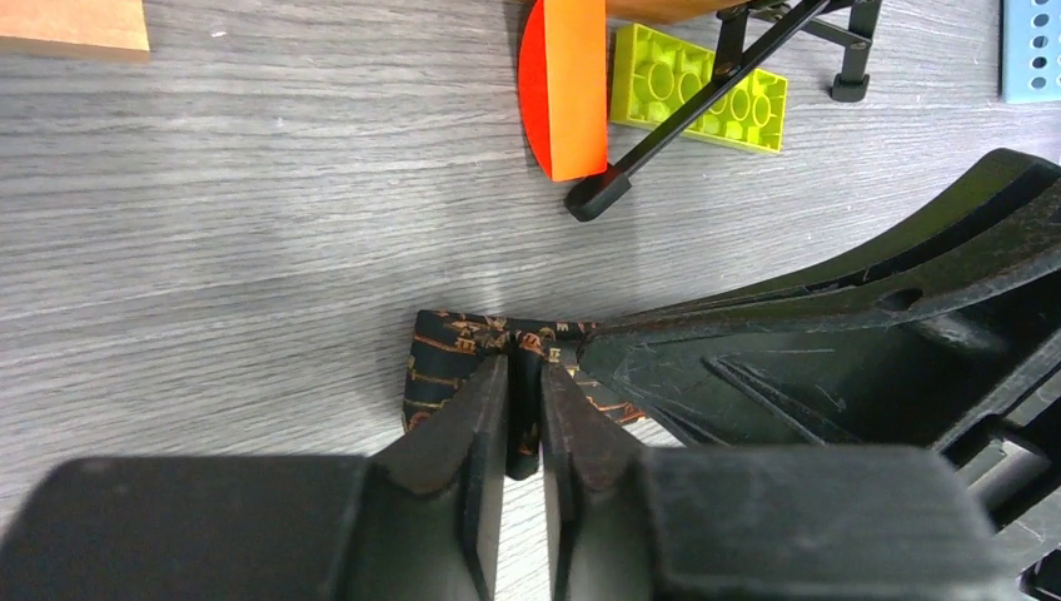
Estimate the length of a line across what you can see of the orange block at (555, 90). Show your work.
True span ≈ 2.8 cm
Endpoints: (519, 91), (606, 90)
Span in the image = √((606 − 519)² + (91 − 90)²) = 87 px
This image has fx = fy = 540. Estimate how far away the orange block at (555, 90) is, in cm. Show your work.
Distance from the camera = focal length × true span / span in the image = 540 × 2.8 / 87 = 17.4 cm
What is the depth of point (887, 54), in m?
0.31
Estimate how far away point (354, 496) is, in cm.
3.6
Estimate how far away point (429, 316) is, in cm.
16.2
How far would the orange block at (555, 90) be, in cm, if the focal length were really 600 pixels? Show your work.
Distance from the camera = focal length × true span / span in the image = 600 × 2.8 / 87 = 19.3 cm
